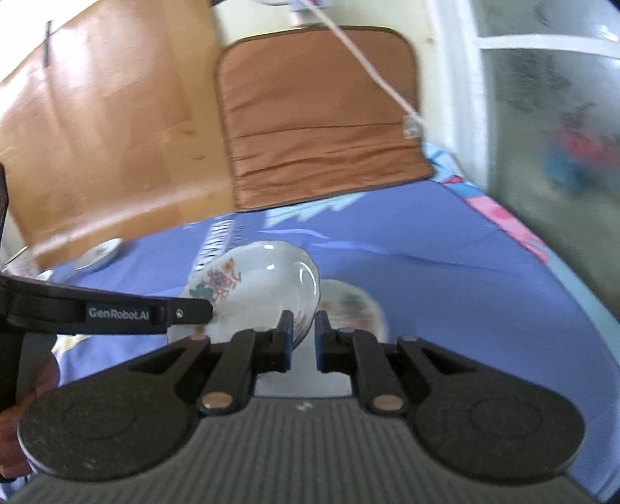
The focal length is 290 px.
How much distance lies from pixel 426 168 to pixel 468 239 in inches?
10.15

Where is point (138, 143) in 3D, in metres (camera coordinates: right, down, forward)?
(-0.336, -0.216, 0.490)

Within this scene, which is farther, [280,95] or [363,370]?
[280,95]

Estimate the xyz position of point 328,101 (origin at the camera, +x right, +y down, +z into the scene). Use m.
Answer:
(0.043, -0.263, 0.465)

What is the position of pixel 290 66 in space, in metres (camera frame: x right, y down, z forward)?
(-0.022, -0.316, 0.425)

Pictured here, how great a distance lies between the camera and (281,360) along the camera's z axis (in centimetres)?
9.0

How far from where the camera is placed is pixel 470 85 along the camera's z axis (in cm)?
42.1

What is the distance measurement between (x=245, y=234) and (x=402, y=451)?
385mm

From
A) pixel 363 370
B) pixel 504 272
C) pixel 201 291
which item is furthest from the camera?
pixel 504 272

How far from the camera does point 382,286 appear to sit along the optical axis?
24.8 cm

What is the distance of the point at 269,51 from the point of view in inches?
16.08

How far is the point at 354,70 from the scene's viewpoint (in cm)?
43.5

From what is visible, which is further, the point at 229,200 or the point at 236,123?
the point at 229,200

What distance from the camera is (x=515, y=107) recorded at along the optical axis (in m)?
0.341

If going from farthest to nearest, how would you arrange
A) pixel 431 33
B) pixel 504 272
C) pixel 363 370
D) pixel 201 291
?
pixel 431 33, pixel 504 272, pixel 201 291, pixel 363 370

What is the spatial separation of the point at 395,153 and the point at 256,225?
0.301 meters

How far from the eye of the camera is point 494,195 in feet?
1.659

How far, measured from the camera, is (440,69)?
441 mm

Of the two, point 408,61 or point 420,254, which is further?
point 408,61

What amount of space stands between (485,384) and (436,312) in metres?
0.165

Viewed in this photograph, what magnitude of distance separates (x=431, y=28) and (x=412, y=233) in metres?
0.447

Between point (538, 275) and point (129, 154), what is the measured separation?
0.687 m

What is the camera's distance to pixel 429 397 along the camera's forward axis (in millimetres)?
54
